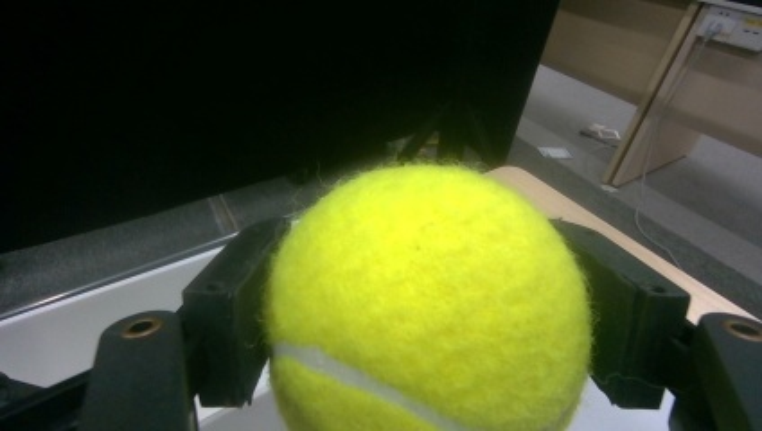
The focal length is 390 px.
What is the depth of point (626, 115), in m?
2.089
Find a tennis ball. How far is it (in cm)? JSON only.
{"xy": [426, 309], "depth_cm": 5.9}
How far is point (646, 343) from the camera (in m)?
0.070
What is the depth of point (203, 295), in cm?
6.6
